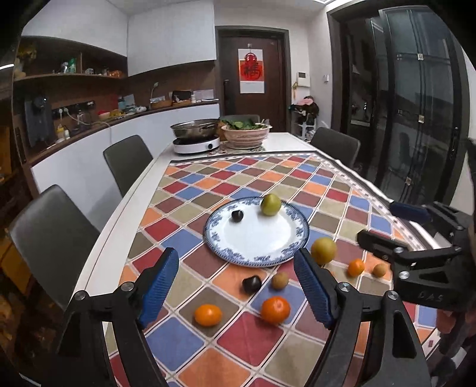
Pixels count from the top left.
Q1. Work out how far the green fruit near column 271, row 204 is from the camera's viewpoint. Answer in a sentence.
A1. Measured from the camera, the green fruit near column 271, row 204 is 15.7 in away.

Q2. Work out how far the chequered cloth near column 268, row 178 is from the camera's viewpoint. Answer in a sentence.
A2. Measured from the camera, the chequered cloth near column 268, row 178 is 23.5 in away.

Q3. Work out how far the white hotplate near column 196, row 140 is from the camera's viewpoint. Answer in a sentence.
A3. Measured from the camera, the white hotplate near column 196, row 140 is 33.5 in away.

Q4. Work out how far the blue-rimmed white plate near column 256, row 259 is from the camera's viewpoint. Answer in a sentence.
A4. Measured from the camera, the blue-rimmed white plate near column 256, row 259 is 12.1 in away.

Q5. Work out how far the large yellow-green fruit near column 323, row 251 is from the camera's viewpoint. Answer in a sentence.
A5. Measured from the camera, the large yellow-green fruit near column 323, row 251 is 10.7 in away.

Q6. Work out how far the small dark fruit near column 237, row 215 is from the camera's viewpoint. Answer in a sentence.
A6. Measured from the camera, the small dark fruit near column 237, row 215 is 15.8 in away.

